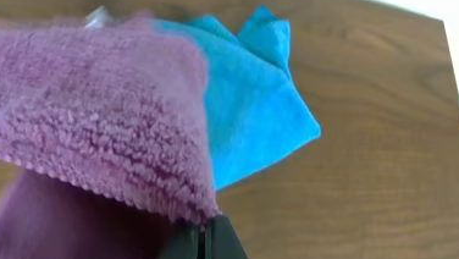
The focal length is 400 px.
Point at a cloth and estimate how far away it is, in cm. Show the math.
Position in the image: (264, 124)
Edge pixels: (225, 26), (272, 163)
Size in pixels = √((272 - 225)² + (163 - 26)²) = 145 px
True size ≈ 13.7 cm
Distance from the camera = focal length · true size / size in pixels = 400 · 13.7 / 145 = 37.8 cm
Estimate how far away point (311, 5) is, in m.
0.460
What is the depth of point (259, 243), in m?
0.352
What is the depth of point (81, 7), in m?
0.352
